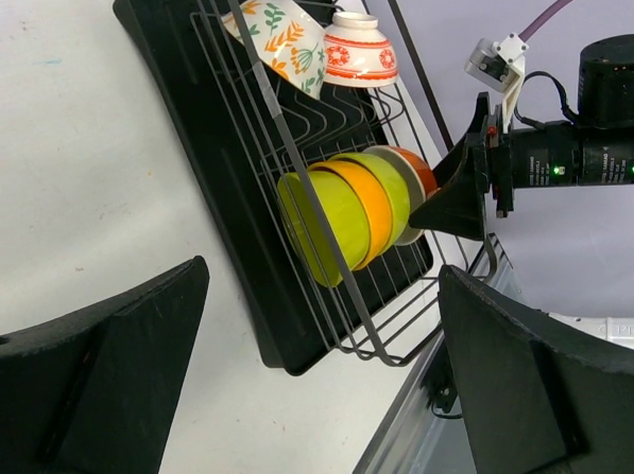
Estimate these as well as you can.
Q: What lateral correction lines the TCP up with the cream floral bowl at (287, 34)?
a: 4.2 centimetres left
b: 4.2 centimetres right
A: a
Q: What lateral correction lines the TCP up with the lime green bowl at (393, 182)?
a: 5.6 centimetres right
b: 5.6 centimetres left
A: a
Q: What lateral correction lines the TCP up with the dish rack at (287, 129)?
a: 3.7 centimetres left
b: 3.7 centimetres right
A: a
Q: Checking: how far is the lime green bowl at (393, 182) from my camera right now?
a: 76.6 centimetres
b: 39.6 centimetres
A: b
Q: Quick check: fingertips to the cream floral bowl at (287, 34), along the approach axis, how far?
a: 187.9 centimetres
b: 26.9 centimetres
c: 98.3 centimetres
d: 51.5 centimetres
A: b
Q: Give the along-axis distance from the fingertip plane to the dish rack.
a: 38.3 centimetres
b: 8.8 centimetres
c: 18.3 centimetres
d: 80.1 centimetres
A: c
